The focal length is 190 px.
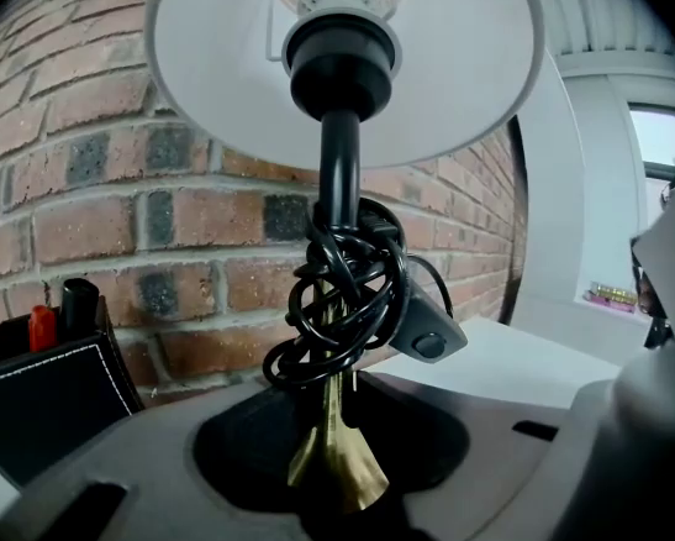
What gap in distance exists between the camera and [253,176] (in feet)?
0.461

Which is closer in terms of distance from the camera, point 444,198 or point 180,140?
point 180,140

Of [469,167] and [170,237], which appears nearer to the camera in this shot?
[170,237]

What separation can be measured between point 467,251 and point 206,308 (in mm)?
468

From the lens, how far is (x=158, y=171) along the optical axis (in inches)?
3.88

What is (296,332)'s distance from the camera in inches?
7.21

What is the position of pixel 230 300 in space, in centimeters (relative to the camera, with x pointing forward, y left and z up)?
(14.3, 9.2, -2.5)

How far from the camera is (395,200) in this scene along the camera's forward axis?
0.232 m

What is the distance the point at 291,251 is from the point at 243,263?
45mm

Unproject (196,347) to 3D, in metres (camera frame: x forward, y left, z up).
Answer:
(0.130, 0.123, -0.067)

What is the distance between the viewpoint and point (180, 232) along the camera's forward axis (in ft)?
0.380

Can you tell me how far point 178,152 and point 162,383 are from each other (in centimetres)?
20.4

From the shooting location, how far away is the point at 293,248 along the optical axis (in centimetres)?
16.9

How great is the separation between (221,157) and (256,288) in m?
0.116

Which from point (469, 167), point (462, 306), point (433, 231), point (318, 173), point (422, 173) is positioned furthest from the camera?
point (462, 306)

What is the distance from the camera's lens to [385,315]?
8.8cm

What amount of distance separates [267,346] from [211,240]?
0.365 feet

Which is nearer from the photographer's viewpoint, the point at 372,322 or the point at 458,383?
the point at 372,322

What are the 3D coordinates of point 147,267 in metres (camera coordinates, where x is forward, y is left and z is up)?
(0.104, 0.147, 0.005)

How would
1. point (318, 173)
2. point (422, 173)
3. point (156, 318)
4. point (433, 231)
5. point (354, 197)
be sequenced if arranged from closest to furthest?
point (354, 197), point (156, 318), point (318, 173), point (422, 173), point (433, 231)

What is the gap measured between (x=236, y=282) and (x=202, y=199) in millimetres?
73

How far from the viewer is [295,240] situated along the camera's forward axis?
170 mm

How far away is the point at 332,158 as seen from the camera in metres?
0.081
